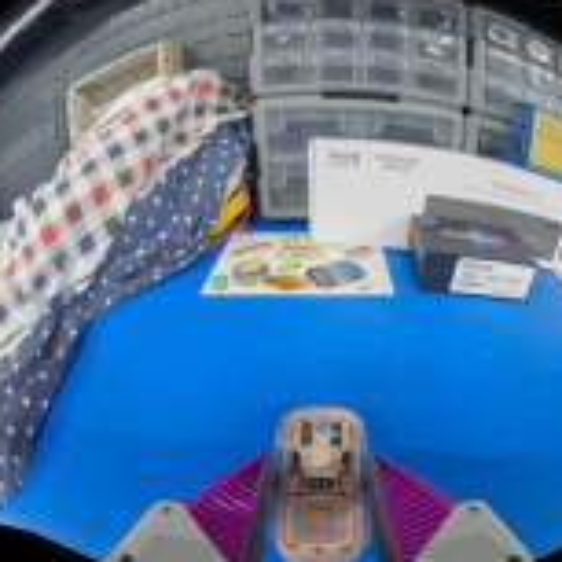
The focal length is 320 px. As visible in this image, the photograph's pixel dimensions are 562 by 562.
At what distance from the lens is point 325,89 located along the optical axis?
0.373 metres

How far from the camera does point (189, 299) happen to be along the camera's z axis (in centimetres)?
35.9

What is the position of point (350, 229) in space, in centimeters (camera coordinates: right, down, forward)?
(8.8, -6.8, 40.7)

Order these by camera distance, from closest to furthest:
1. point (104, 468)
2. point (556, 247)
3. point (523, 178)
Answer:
point (104, 468) → point (523, 178) → point (556, 247)

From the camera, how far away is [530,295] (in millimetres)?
314

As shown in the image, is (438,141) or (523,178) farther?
(438,141)

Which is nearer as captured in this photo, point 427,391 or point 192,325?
point 427,391

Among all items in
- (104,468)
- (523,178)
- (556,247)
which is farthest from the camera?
(556,247)

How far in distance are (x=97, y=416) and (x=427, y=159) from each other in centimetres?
43.6

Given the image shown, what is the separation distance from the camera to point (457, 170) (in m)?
0.332

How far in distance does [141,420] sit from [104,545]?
112mm

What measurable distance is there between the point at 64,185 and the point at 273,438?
0.338 meters

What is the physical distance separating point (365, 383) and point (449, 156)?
0.284 m

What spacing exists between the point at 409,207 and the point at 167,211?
0.963 ft

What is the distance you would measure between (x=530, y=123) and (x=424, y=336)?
31.0cm

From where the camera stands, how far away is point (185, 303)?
0.354 m

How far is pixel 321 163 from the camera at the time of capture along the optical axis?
1.206 ft

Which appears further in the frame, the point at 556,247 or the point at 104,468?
the point at 556,247

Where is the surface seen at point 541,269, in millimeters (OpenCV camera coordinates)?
(383, -35, 363)

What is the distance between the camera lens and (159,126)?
0.356 metres

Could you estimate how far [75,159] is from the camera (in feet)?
0.986

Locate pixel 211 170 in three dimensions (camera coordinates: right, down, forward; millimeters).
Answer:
(-92, -144, 394)

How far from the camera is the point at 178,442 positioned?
208 mm
